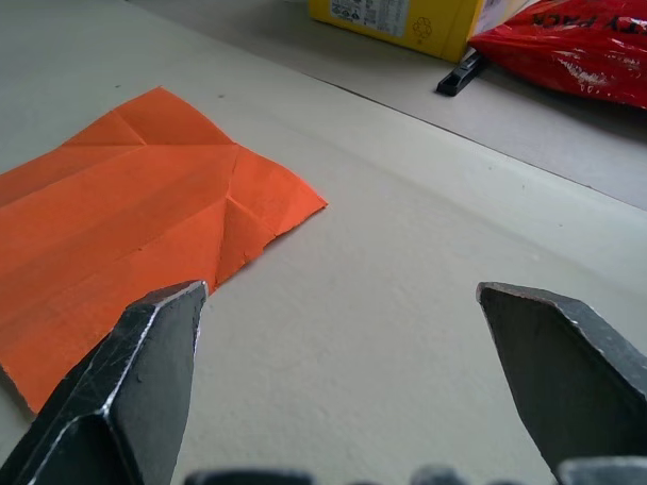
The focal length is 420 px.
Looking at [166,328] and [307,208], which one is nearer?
[166,328]

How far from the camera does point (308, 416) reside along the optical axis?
13.9 centimetres

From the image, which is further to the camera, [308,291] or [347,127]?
[347,127]

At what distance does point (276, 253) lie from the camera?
0.619 feet

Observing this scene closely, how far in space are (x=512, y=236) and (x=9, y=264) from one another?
22.6 centimetres

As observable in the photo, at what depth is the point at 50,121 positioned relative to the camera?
0.259m

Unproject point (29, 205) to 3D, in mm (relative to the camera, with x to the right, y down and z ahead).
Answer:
(-145, -18, 201)

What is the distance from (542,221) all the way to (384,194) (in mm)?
78

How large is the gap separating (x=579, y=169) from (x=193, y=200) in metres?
0.210

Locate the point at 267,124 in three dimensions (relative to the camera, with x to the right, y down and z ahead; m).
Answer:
(-0.034, -0.073, 0.257)

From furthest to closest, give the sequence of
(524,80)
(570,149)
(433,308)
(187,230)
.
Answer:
(524,80), (570,149), (187,230), (433,308)

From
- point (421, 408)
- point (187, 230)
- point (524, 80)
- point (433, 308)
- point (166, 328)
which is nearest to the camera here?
point (166, 328)

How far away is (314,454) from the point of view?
0.131 meters

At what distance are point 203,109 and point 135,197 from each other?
9.0 cm

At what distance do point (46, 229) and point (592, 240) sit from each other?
0.256 m

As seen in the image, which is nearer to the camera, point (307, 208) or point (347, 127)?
point (307, 208)

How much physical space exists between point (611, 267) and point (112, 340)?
0.657 ft

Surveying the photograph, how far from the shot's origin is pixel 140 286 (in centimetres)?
17.2

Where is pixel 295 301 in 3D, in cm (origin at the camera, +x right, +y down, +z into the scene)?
(-1.2, 2.4, 17.1)

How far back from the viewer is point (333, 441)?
0.133 meters

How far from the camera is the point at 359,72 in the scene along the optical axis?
0.299 m

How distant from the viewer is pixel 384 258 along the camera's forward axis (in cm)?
18.5

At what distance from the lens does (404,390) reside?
0.145 m
